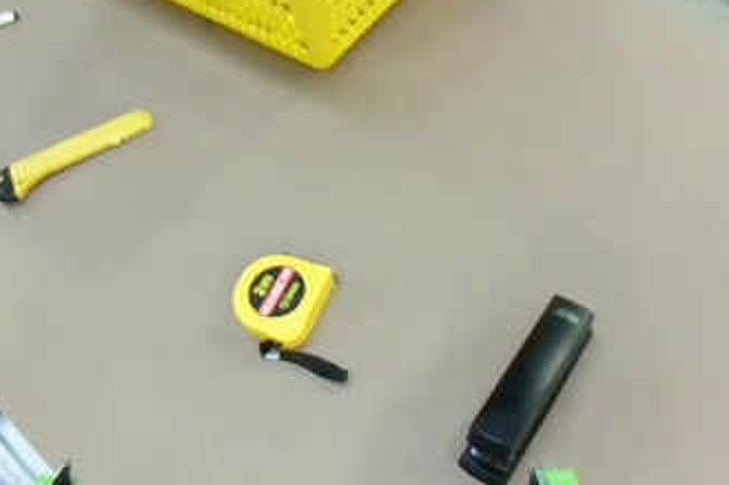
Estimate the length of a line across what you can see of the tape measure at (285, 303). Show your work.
Actual size ≈ 7.4 cm
Endpoints: (280, 254), (292, 362)
Size in the image = √((292 − 280)² + (362 − 254)²) = 109 px
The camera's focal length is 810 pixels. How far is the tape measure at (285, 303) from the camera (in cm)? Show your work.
Depth = focal length × actual size / size in the image = 810 × 7.4 / 109 = 55.0 cm
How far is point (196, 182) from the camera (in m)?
0.62
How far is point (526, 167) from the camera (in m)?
0.57
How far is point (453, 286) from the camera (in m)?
0.53
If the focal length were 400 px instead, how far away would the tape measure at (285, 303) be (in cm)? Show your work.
Depth = focal length × actual size / size in the image = 400 × 7.4 / 109 = 27.2 cm
